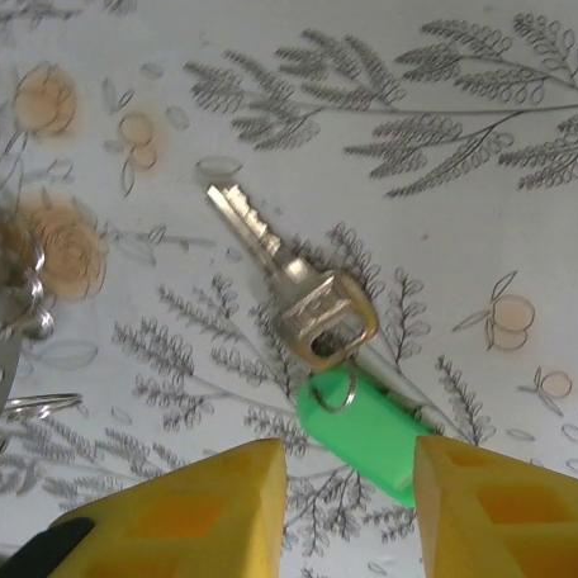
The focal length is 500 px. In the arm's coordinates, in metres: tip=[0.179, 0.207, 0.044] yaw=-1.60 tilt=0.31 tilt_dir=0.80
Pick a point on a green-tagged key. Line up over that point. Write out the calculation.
Green-tagged key: pixel (370, 435)
Going straight down, the gripper lands at: (377, 389)
Gap right in the image: about -0.002 m
Gap up in the image: about -0.012 m
Image right, in the arm's axes = (cos(yaw), sin(yaw)) = (cos(-1.60), sin(-1.60)) = (-0.029, -1.000)
Image up, in the arm's axes = (-sin(yaw), cos(yaw)) = (1.000, -0.029)
Move = gap right * image right + gap up * image up = -0.002 * (-0.029, -1.000) + (-0.012) * (1.000, -0.029) = (-0.012, 0.002) m
New position = tip + move = (0.179, 0.207) + (-0.012, 0.002) = (0.167, 0.209) m
Distance to move = sqrt((-0.012)^2 + 0.002^2) = 0.012 m
Lined up before moving (within 0.02 m)? 0.012 < 0.02, so yes
